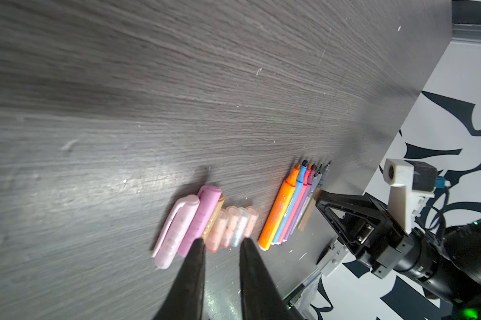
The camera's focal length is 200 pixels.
(1) If the jaws kept going straight ahead, would they pass within 3 centimeters of the pink cap at 212,241?
Solution: no
(2) What's the along-axis gap between the gripper tips and the pink cap at 212,241? Give it in centimetres. Tell me briefly.
Solution: Roughly 6.2 centimeters ahead of the tips.
